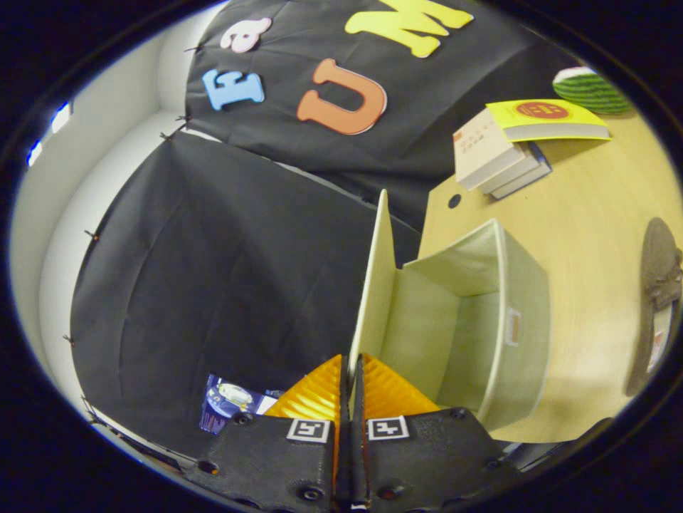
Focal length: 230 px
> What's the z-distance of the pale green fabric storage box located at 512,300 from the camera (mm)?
about 179 millimeters
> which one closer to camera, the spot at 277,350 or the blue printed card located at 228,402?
the blue printed card located at 228,402
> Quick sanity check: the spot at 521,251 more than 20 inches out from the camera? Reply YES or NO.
NO
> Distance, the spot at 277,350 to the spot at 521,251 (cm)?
about 94.7 centimeters
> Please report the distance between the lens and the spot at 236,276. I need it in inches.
about 35.3 inches
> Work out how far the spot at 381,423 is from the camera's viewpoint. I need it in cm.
about 6.1 centimeters
